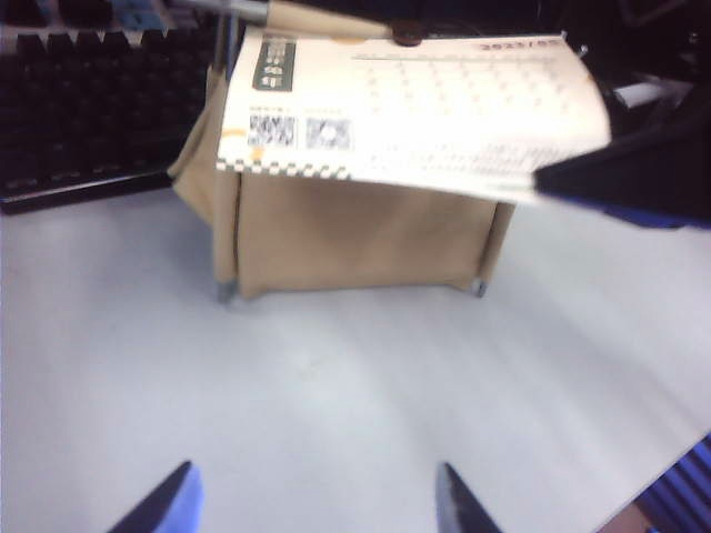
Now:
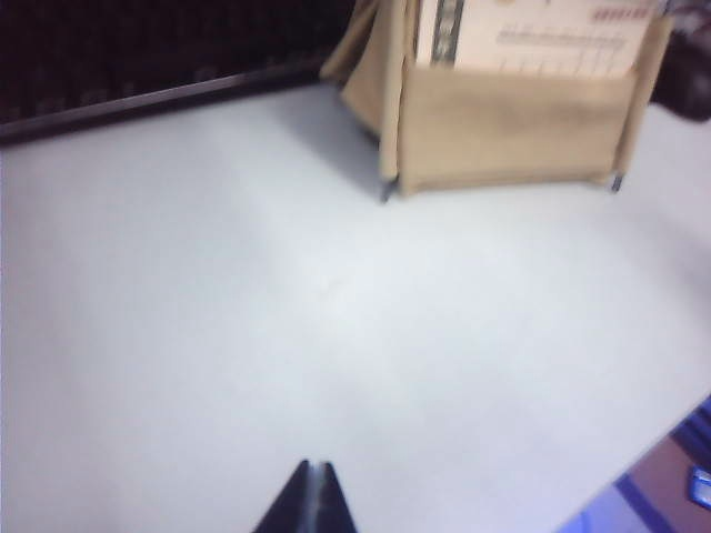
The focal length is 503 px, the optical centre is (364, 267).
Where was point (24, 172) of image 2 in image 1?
[33, 239]
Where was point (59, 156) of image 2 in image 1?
[67, 223]
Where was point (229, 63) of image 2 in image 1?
hidden
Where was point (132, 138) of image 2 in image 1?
[137, 209]
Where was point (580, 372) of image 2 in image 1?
[530, 461]
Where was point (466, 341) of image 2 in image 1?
[428, 426]
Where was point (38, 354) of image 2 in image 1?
[35, 423]
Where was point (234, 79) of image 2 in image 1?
hidden
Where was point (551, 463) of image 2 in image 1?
out of view
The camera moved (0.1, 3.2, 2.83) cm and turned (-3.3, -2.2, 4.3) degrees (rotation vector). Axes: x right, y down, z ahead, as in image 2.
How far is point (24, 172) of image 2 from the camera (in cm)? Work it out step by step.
Same point in image 1: (33, 239)
Lens distortion: small
With the camera's turn undone = (33, 239) rotated by (3.3, 2.2, -4.3) degrees = (57, 235)
Parallax in y = 235 - 172 = 63 px
Pixels from centre = 235 - 267 = -32 px
Depth = (focal length × move down - pixels from centre × move ahead) / parallax = (503 × 3.2 - (-32) × 2.83) / 63 = (1609.6 - (-90.56)) / 63 = 1700.16 / 63 = 27.0 cm
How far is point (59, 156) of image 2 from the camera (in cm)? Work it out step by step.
Same point in image 1: (67, 223)
Lens distortion: small
With the camera's turn undone = (67, 223) rotated by (3.3, 2.2, -4.3) degrees = (87, 216)
Parallax in y = 216 - 156 = 60 px
Pixels from centre = 216 - 267 = -51 px
Depth = (focal length × move down - pixels from centre × move ahead) / parallax = (503 × 3.2 - (-51) × 2.83) / 60 = (1609.6 - (-144.33)) / 60 = 1753.93 / 60 = 29.2 cm
